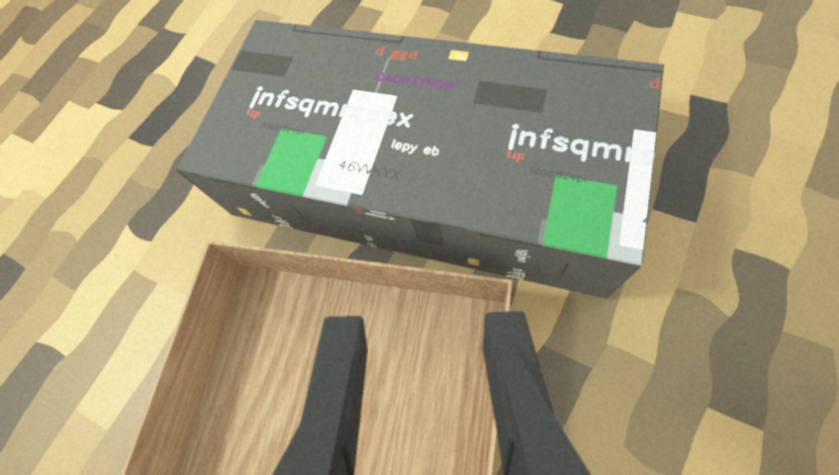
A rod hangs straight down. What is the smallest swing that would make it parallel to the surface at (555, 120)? 90°.
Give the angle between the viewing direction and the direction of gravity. 23°.
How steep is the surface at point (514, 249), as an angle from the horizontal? 90°.
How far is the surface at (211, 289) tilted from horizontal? 90°.
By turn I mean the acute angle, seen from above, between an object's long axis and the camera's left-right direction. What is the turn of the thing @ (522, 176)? 16°.
